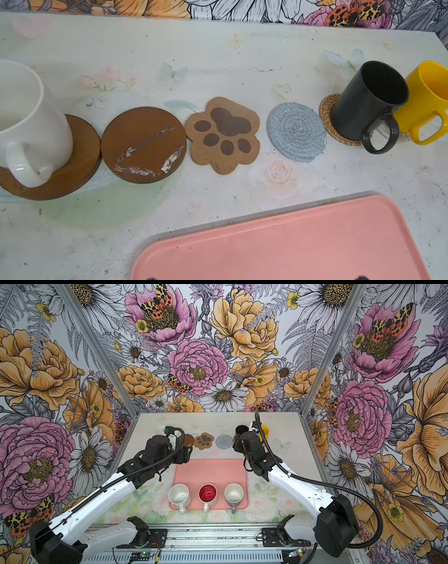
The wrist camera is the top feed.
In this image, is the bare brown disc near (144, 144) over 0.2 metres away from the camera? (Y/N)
Y
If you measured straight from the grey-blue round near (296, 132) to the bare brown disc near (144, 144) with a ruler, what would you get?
Roughly 0.234 metres.
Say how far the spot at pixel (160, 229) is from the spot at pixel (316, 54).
~0.438 metres
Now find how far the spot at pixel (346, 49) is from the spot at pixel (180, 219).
I get 0.489 metres.
